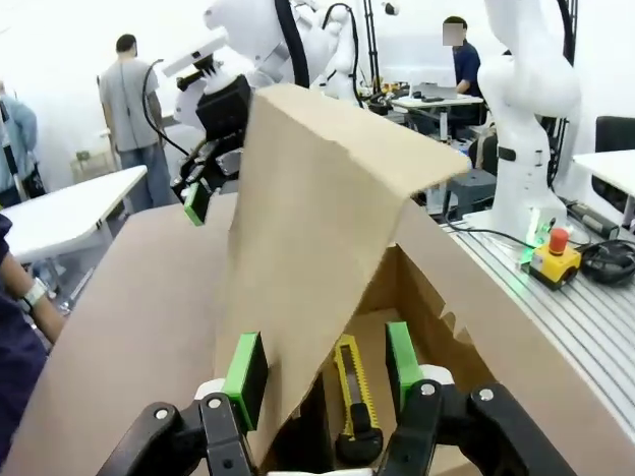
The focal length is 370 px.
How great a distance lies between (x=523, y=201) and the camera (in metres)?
0.676

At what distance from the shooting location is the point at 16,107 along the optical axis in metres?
1.639

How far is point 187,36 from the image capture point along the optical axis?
2.995 m

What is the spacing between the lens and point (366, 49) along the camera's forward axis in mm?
2478

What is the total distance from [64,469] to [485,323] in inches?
18.29

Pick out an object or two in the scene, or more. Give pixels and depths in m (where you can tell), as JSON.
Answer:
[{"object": "lid", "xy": [311, 219]}, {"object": "knife", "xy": [353, 384], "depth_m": 0.319}]

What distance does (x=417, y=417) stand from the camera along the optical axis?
3.53 inches

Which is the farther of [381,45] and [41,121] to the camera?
[41,121]

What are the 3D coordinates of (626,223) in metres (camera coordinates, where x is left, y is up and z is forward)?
(-0.969, 0.051, 0.868)

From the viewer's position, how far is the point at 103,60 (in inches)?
114.45

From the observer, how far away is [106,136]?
2805 millimetres

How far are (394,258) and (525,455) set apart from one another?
1.013 ft

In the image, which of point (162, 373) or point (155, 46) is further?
point (155, 46)

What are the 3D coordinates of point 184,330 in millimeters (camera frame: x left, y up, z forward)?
(161, -111, 418)

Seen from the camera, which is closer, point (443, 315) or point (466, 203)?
point (443, 315)

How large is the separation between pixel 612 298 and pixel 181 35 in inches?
145.15

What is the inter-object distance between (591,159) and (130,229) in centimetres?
128.1

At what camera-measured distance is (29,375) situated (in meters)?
0.344
